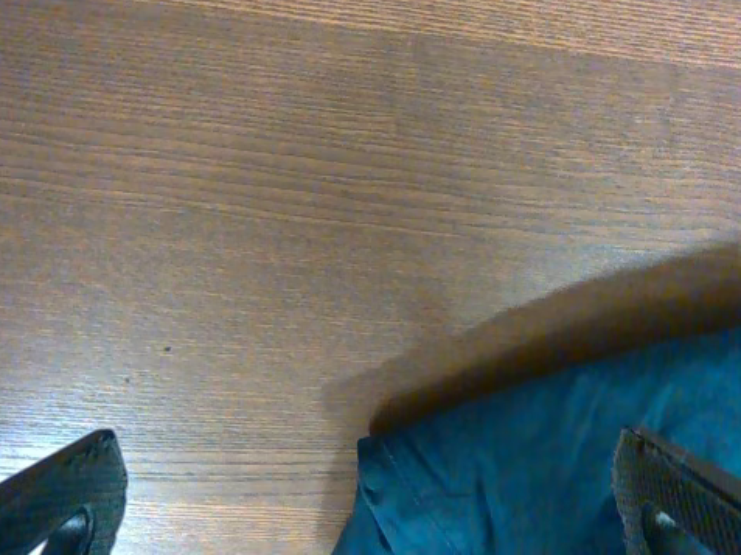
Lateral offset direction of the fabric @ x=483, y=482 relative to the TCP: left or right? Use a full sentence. The lateral correction needed for the fabric is to the right.
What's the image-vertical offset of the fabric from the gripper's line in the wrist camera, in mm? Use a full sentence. The up/down move of the end effector in its own frame that lines it up with the fabric is 150mm down.
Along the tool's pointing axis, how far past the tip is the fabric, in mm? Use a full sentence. Along the gripper's pointing direction, the fabric lies ahead of the fingertips by 127mm.
